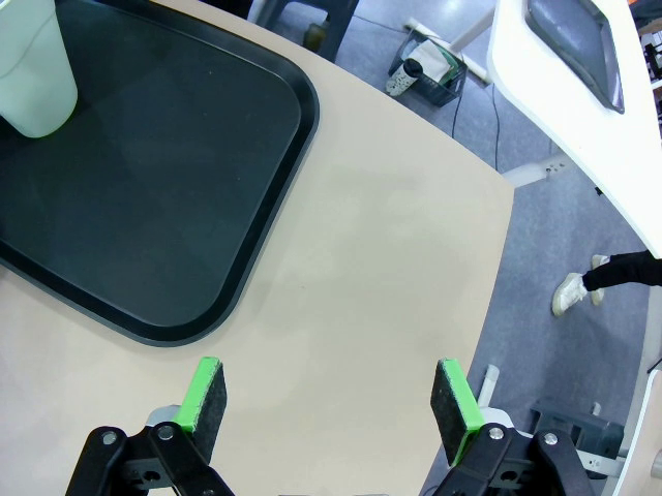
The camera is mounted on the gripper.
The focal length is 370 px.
3D dist the tray near <156, 207> to the tumbler near <36, 67> (millimetres): 144
the tray near <156, 207> minus the tumbler near <36, 67> depth (millimetres): 104
depth reading for the surface at <419, 206> (millimetres): 350
viewer distance to the surface at <404, 18> (millimetres): 1484
